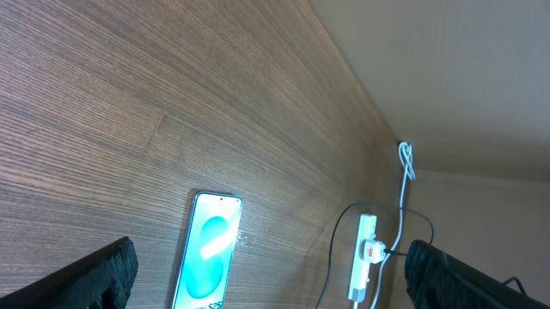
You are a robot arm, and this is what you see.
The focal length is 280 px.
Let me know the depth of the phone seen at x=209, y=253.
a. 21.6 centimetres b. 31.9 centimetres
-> b
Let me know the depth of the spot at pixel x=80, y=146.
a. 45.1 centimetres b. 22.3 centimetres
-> b
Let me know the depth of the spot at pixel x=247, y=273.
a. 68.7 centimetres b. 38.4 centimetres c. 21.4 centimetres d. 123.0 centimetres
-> b
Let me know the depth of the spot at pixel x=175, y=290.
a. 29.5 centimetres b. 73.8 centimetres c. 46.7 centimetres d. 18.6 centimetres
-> a
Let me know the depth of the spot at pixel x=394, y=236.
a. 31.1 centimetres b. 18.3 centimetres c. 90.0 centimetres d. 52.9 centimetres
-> c
